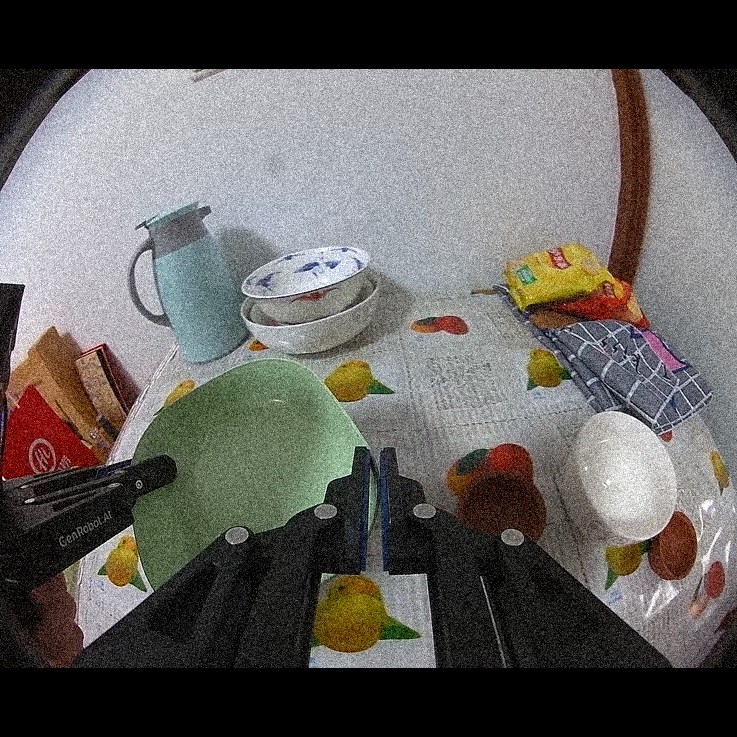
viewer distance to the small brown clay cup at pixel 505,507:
0.192 metres
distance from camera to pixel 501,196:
0.388 metres
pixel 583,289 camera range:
0.337 metres
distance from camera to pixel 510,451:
0.241 metres
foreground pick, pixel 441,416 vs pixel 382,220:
pixel 441,416
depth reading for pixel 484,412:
0.282 metres
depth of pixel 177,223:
0.264 metres
